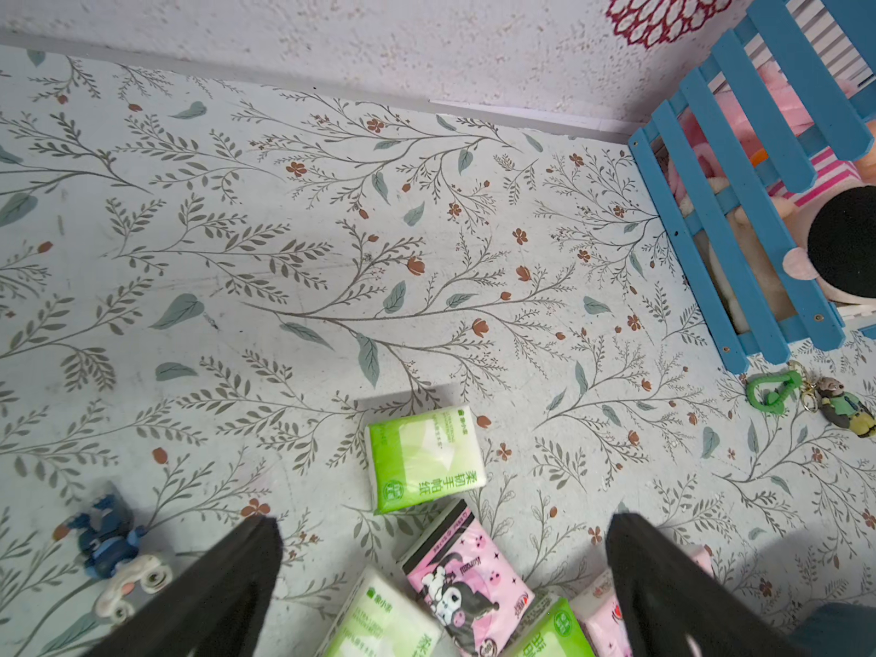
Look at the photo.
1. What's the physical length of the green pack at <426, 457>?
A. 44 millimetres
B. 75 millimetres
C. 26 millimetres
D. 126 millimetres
B.
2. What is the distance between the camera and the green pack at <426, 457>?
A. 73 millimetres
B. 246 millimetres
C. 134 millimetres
B.
